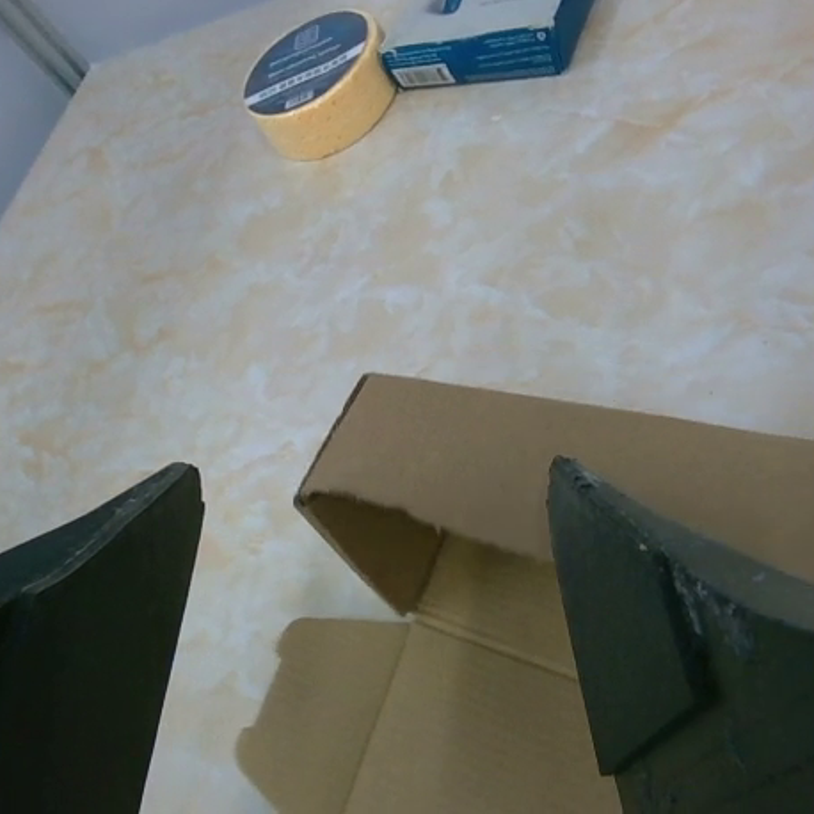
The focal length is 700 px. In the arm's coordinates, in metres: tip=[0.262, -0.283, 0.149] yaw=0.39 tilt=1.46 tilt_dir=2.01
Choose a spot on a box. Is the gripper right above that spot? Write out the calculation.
Box: at (518, 23)
Going straight down, the gripper lands at: (528, 628)
Error right in the image ~ 0.041 m
Error up in the image ~ 0.311 m
Image right, in the arm's axes = (cos(yaw), sin(yaw)) = (cos(0.39), sin(0.39)) = (0.925, 0.380)
Image up, in the arm's axes = (-sin(yaw), cos(yaw)) = (-0.380, 0.925)
Move = error right * image right + error up * image up = 0.041 * (0.925, 0.380) + 0.311 * (-0.380, 0.925) = (-0.080, 0.303) m
Target = tip + move = (0.262, -0.283) + (-0.080, 0.303) = (0.182, 0.020) m
Length of the move = sqrt((-0.080)**2 + 0.303**2) = 0.313 m
Lined up (within 0.02 m)? 0.313 >= 0.02, so no
